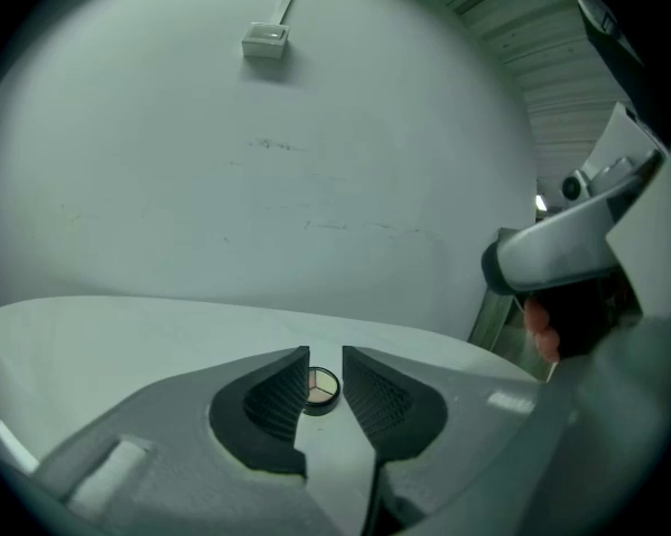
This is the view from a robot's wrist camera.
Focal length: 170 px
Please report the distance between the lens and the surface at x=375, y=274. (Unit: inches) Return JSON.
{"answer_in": 15.8}
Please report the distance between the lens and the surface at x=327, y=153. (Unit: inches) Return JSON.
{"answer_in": 11.6}
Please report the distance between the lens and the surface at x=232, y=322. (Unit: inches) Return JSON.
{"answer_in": 9.7}
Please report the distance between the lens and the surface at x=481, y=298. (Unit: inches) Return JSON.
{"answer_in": 26.5}
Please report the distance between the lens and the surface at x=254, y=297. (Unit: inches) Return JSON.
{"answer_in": 12.4}
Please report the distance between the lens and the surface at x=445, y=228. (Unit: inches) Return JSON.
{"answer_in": 18.0}
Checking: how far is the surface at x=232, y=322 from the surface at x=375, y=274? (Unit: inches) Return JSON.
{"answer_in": 12.5}
